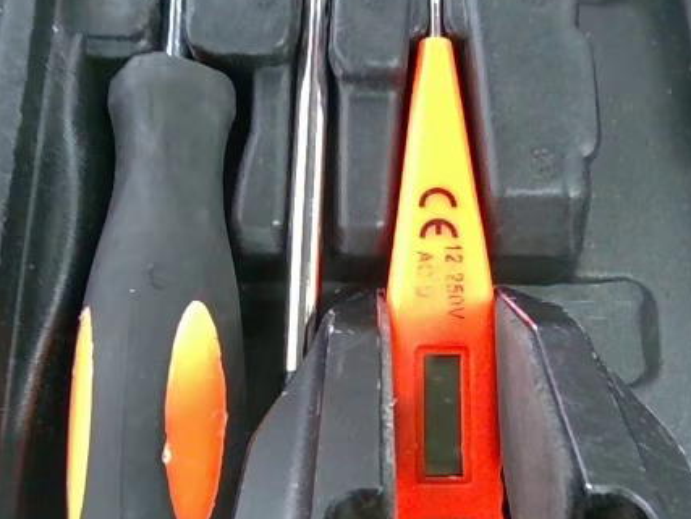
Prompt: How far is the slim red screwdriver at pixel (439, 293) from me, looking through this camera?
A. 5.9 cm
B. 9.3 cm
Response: B. 9.3 cm

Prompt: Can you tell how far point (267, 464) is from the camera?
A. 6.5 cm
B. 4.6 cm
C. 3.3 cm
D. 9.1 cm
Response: A. 6.5 cm

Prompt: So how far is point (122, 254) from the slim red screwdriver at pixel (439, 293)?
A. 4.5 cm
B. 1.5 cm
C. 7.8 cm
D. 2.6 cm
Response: A. 4.5 cm

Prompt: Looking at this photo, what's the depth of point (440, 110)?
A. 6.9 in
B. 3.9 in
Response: B. 3.9 in

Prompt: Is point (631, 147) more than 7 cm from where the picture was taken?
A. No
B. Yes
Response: B. Yes

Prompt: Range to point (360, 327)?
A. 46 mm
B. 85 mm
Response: B. 85 mm

